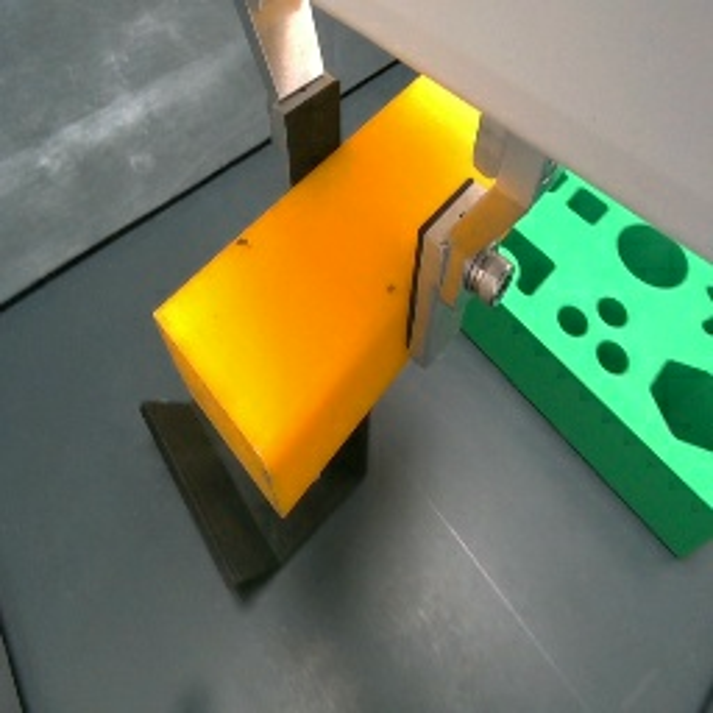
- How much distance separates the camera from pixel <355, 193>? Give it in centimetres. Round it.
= 15
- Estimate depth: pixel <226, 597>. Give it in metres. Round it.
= 0.28
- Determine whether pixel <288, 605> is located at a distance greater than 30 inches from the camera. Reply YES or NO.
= NO
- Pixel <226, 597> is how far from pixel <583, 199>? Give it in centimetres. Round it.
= 37
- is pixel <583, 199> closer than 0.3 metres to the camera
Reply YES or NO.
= NO
